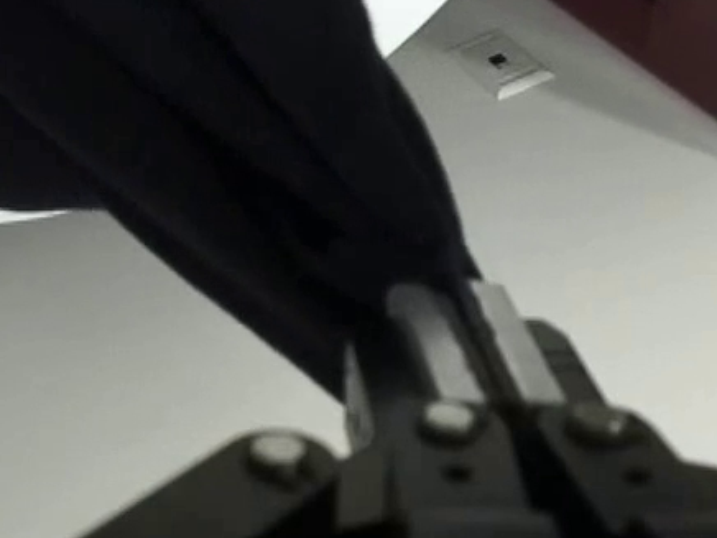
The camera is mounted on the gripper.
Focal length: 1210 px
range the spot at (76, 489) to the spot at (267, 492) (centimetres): 90.5
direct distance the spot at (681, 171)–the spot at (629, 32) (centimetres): 19.4
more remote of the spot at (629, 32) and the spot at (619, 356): spot at (629, 32)
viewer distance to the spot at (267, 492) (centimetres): 11.5
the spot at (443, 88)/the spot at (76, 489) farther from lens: spot at (443, 88)
